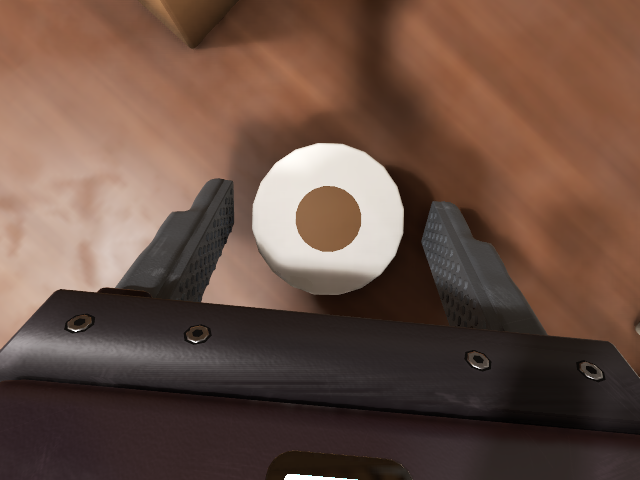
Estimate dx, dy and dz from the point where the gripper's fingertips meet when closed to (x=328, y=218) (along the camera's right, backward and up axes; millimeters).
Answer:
(-1, 20, -4)

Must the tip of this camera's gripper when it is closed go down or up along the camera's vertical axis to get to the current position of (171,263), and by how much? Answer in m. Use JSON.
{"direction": "down", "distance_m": 0.018}

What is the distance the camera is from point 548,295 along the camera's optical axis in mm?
197

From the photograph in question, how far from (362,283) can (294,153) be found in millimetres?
53

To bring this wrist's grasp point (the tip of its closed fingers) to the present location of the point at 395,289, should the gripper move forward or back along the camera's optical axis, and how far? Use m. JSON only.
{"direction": "forward", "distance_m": 0.032}

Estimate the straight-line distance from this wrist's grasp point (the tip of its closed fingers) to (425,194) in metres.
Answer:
0.058

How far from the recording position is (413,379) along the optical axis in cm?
6.7

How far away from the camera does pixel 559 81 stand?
0.196m

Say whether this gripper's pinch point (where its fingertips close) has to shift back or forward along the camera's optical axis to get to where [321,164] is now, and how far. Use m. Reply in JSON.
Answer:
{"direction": "back", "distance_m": 0.019}

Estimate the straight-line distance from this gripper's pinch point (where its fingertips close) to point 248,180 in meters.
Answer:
0.052

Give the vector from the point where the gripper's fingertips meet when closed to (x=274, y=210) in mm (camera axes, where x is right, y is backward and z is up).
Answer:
(-21, 20, -1)

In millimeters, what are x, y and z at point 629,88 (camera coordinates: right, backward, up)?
(153, -197, 75)

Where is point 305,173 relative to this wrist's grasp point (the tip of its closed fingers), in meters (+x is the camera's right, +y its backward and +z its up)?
(-0.010, 0.020, 0.013)

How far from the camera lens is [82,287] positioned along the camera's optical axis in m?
0.192

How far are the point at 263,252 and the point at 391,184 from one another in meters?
0.053

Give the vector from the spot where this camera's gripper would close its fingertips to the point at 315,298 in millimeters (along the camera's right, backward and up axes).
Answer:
(-7, -31, -40)

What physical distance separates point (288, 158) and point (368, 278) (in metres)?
0.052

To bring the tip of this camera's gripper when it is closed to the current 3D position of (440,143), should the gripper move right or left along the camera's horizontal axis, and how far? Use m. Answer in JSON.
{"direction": "right", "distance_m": 0.055}

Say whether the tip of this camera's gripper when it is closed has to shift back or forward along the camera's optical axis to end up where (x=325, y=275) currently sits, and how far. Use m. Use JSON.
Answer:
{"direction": "back", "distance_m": 0.019}

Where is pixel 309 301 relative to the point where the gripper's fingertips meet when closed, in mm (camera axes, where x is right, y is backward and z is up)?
(-10, -31, -42)
